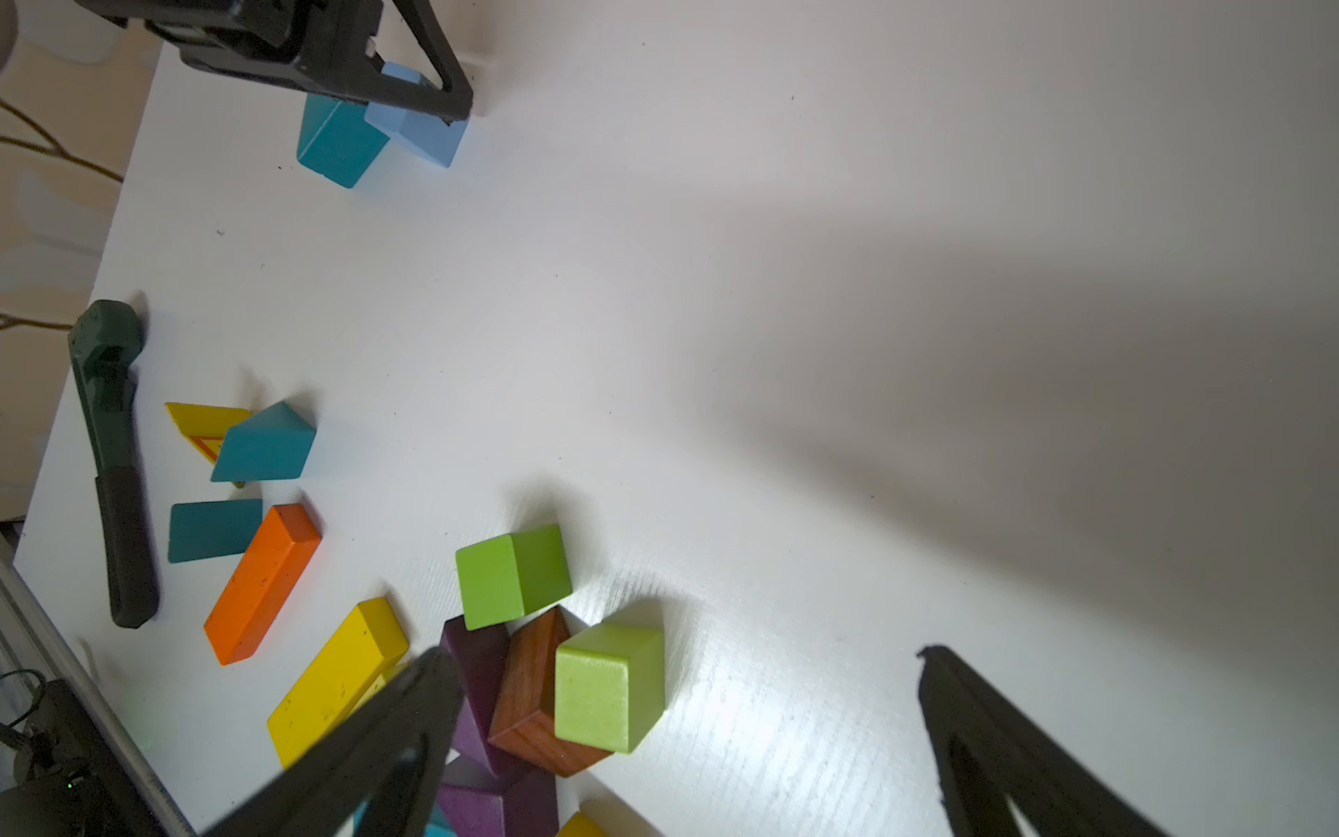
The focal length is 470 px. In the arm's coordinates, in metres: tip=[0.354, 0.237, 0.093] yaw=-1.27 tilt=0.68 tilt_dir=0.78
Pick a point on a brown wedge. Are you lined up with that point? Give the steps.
Brown wedge: at (531, 688)
Going straight down, the gripper lands at: (755, 590)
Offset right in the picture ≈ -0.081 m
Offset up in the picture ≈ -0.037 m
Picture right, in the arm's axes = (cos(yaw), sin(yaw)) = (cos(-1.27), sin(-1.27)) = (0.296, -0.955)
Picture up, in the arm's axes = (-sin(yaw), cos(yaw)) = (0.955, 0.296)
Move = offset right · picture right + offset up · picture up = -0.081 · (0.296, -0.955) + (-0.037) · (0.955, 0.296) = (-0.059, 0.066) m
New position = tip + move = (0.354, 0.237) + (-0.059, 0.066) = (0.295, 0.303) m
Distance to move = √((-0.059)² + 0.066²) = 0.089 m
Lined up (within 0.02 m)? 0.089 ≥ 0.02, so no
